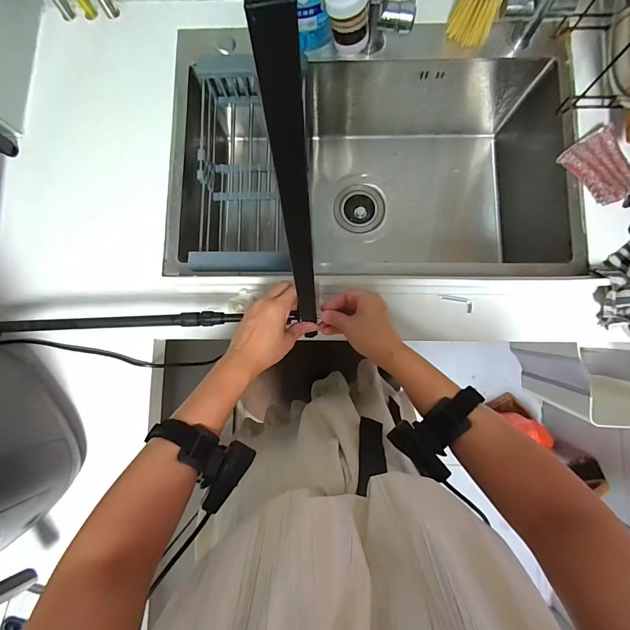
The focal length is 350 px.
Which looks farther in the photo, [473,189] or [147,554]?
[473,189]

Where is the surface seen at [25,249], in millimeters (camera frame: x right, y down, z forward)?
(-491, -111, 588)

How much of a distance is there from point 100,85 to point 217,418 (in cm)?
67.9

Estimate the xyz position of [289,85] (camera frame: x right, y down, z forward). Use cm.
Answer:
(-4.5, -40.5, 61.1)

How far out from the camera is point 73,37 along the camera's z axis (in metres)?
0.621

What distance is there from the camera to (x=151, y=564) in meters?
0.272

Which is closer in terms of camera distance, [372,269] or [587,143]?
[587,143]

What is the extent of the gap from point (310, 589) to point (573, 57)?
2.731 ft

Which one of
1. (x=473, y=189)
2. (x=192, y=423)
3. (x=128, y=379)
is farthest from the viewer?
(x=128, y=379)

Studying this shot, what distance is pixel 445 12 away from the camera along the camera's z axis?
58.8 centimetres

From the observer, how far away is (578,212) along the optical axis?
551 mm

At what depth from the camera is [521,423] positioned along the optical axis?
40.82 inches

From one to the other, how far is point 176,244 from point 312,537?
0.487 m

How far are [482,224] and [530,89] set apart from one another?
0.246 metres

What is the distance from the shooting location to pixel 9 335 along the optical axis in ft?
1.864

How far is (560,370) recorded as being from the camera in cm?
65.4

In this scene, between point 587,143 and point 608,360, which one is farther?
point 608,360

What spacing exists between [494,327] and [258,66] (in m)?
0.601

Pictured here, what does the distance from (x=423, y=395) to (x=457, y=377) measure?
970mm

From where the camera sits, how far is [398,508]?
25.6cm

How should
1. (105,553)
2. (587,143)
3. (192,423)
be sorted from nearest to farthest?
(105,553) → (192,423) → (587,143)

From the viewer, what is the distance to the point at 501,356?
1.226m

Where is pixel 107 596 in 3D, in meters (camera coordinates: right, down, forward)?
(-0.143, 0.193, 0.238)
